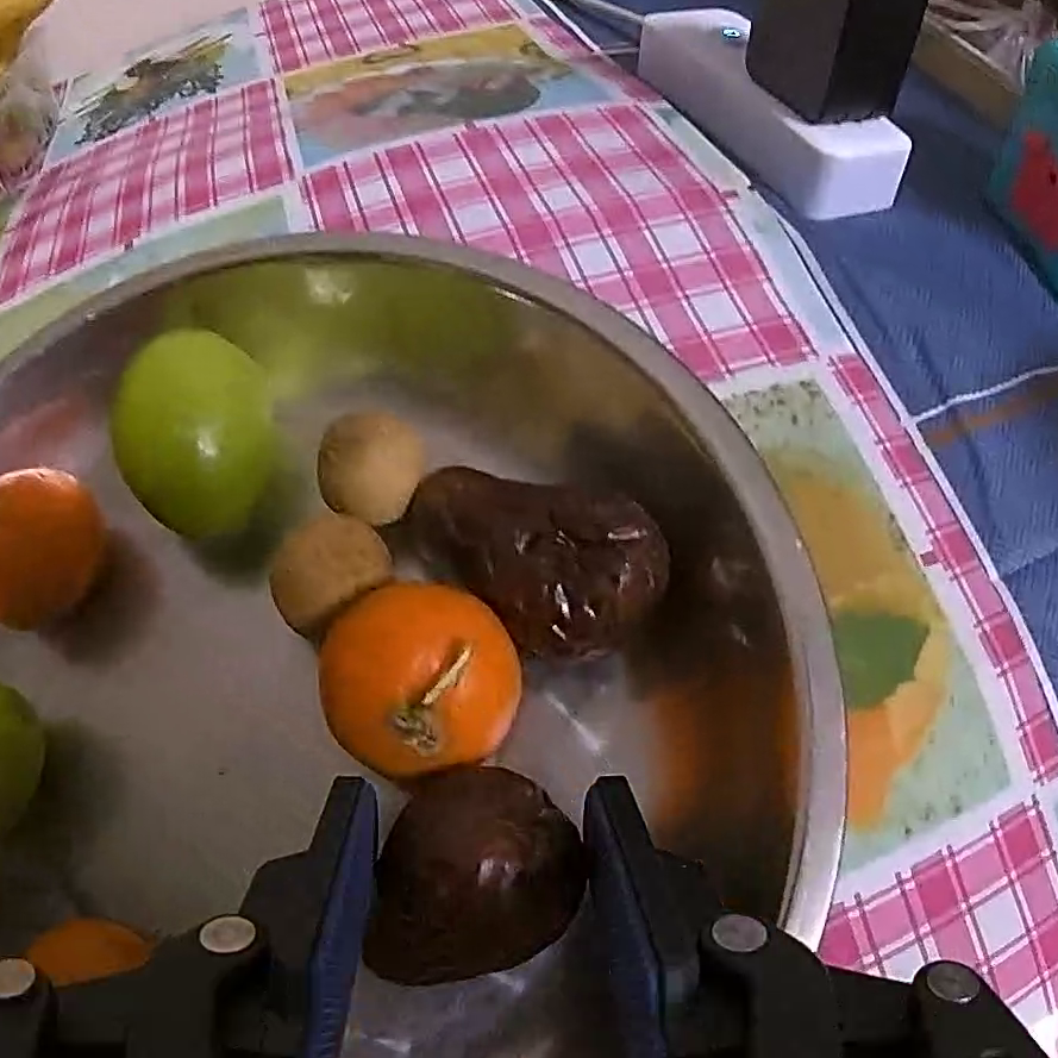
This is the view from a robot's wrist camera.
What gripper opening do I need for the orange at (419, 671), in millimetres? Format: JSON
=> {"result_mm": 35}
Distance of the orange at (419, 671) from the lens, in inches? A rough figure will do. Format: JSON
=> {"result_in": 5}
